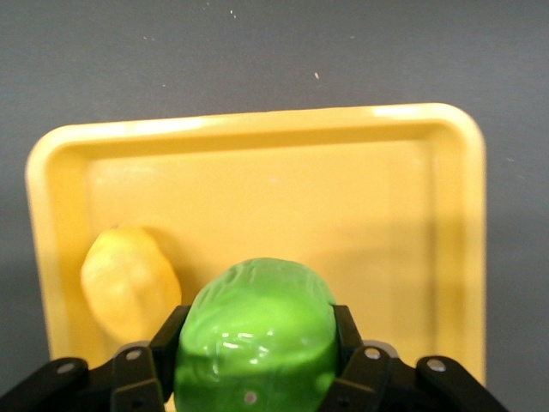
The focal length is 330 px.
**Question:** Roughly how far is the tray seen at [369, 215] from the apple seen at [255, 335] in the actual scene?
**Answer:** 17.1cm

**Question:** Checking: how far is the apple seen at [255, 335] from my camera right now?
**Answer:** 12.4cm

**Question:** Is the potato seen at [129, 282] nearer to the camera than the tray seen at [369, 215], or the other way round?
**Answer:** The potato

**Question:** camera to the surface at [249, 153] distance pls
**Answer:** 26.2cm

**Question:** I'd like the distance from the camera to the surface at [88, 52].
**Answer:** 25.5cm

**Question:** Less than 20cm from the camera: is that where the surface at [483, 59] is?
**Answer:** No

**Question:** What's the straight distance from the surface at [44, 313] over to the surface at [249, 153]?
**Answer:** 21.8cm

